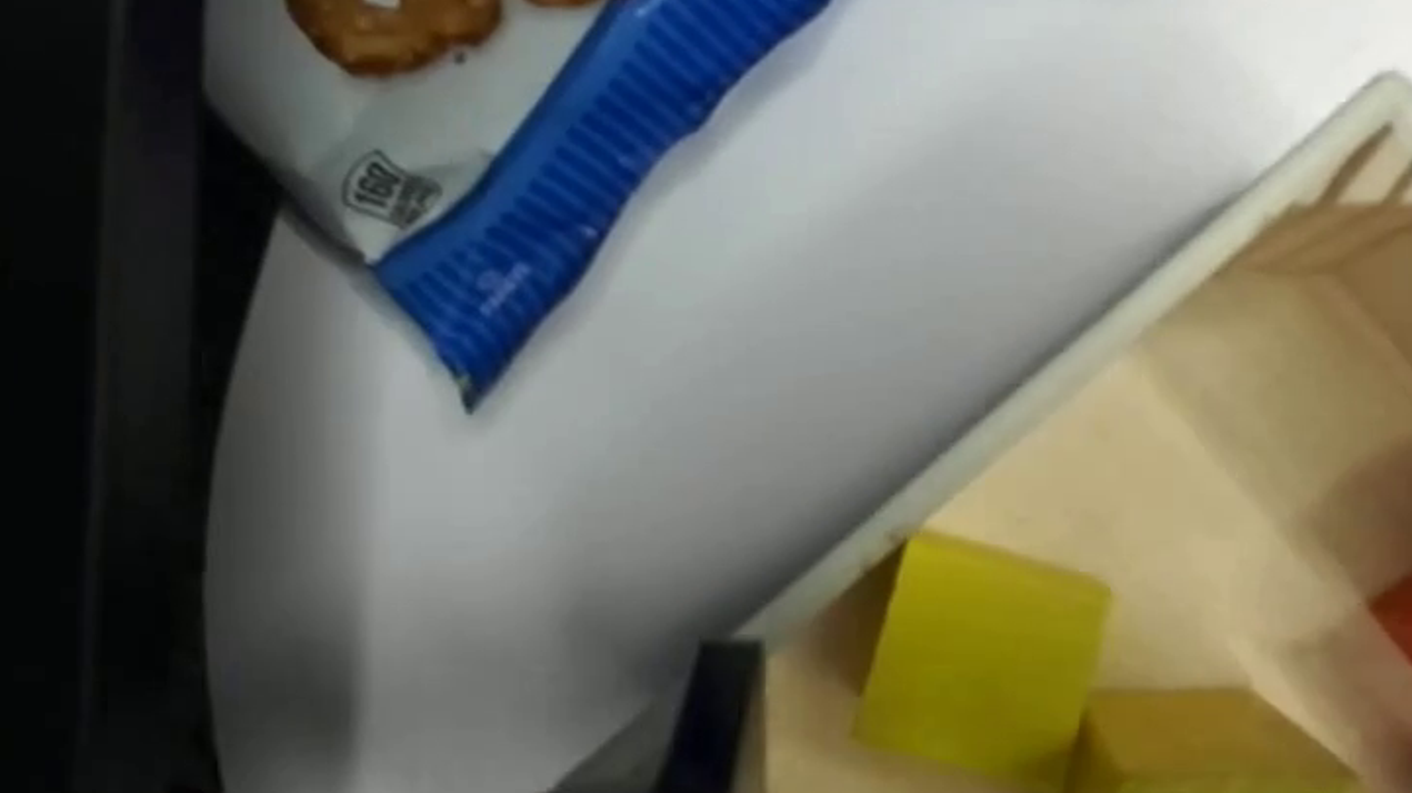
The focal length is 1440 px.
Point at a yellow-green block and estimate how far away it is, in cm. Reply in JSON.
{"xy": [993, 619], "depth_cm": 19.6}
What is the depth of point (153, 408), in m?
0.150
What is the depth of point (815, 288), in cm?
22.8
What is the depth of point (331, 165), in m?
0.215
